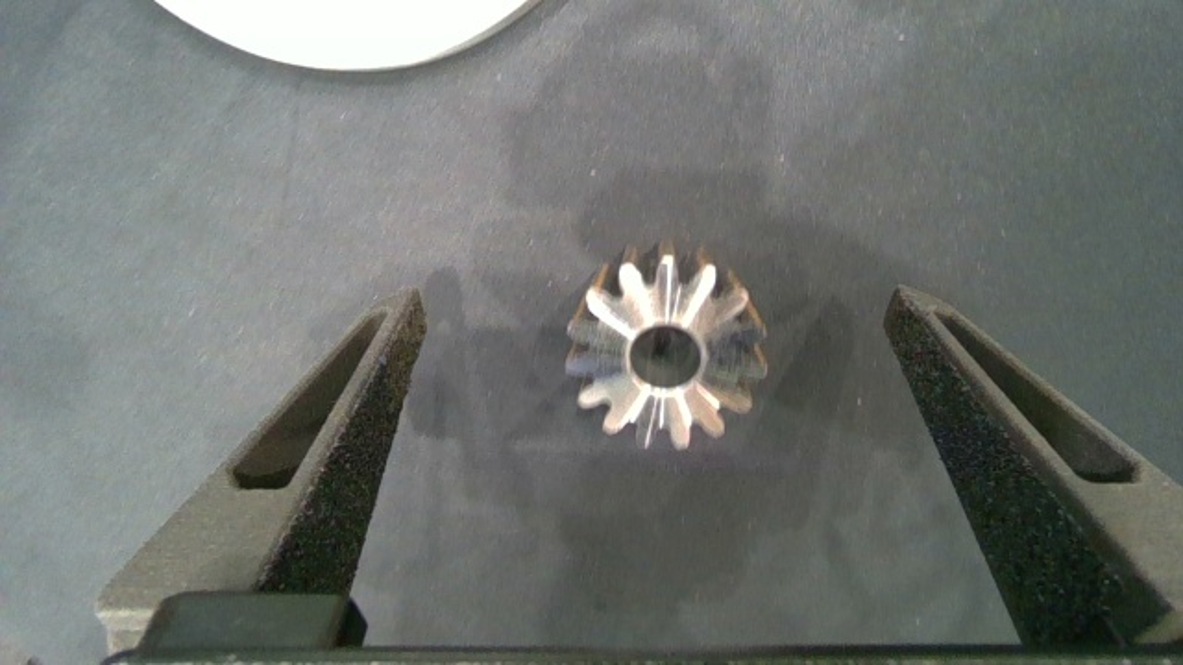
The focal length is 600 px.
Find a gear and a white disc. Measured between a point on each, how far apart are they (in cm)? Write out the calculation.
Gear: at (668, 333), depth ≈ 12.7 cm
White disc: at (355, 36), depth ≈ 12.9 cm
Gap in the image plane ≈ 9.3 cm
Depth gap = 12.9 - 12.7 = 0.2 cm
Distance = √(gap in the image plane² + depth gap²) = √(9.3² + 0.2²) = 9.3 cm
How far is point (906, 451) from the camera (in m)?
0.151
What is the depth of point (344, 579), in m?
0.087
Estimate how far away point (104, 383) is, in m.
0.172
